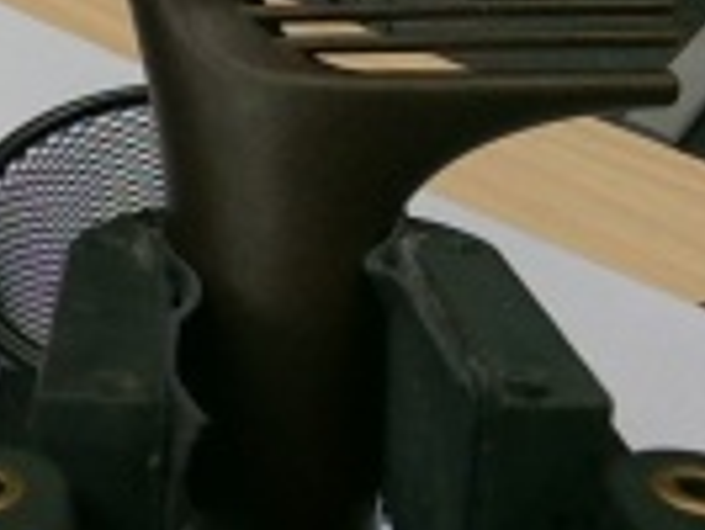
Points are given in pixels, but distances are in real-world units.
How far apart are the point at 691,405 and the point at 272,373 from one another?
26.8cm

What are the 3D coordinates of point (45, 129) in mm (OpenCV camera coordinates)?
(-66, -29, 240)

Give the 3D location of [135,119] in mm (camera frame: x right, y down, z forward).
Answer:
(-48, -32, 249)

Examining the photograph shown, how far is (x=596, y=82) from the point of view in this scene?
0.083 meters

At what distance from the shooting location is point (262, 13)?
0.260 ft

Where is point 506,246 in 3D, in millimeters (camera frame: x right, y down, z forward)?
(46, -6, 372)

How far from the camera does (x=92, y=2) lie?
0.480m

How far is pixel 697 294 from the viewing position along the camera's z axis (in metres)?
0.391

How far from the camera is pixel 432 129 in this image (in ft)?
0.264

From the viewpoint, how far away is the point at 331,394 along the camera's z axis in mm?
83

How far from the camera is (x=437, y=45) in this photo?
0.266 feet

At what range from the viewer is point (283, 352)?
0.081m

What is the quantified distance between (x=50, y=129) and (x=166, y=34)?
0.171 metres

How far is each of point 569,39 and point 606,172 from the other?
356 millimetres

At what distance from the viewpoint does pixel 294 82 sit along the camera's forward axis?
3.04 inches
